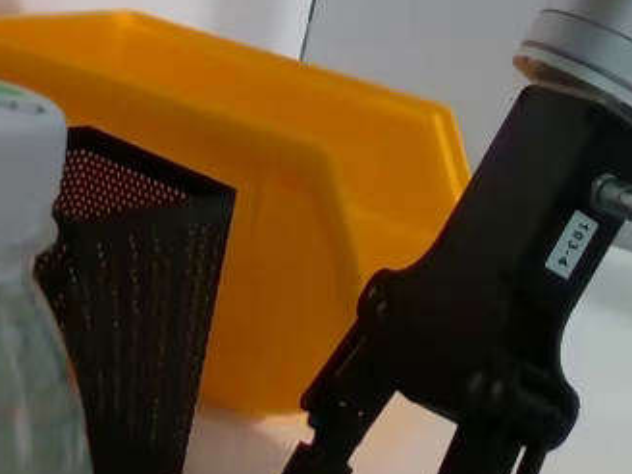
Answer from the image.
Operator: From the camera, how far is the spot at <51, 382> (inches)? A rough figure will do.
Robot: Roughly 7 inches from the viewpoint.
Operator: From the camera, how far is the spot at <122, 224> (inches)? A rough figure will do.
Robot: Roughly 14 inches from the viewpoint.
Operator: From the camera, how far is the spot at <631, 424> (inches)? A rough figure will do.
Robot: Roughly 21 inches from the viewpoint.
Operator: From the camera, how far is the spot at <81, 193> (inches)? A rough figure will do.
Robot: Roughly 17 inches from the viewpoint.
